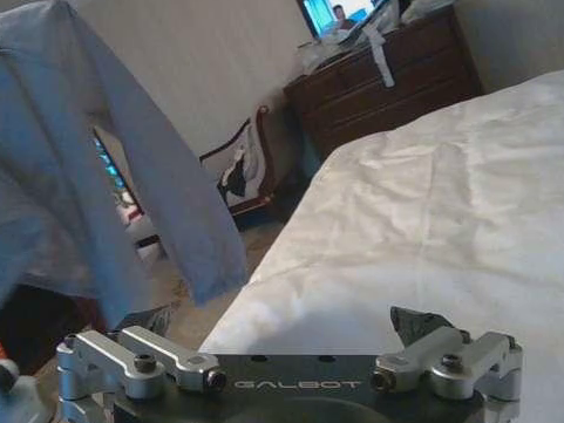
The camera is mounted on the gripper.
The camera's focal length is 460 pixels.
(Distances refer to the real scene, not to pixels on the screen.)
the point at (x=460, y=121) distance from the point at (x=259, y=142) = 6.4 ft
direct distance the bed at (x=476, y=159)–the point at (x=24, y=403) = 7.2 ft
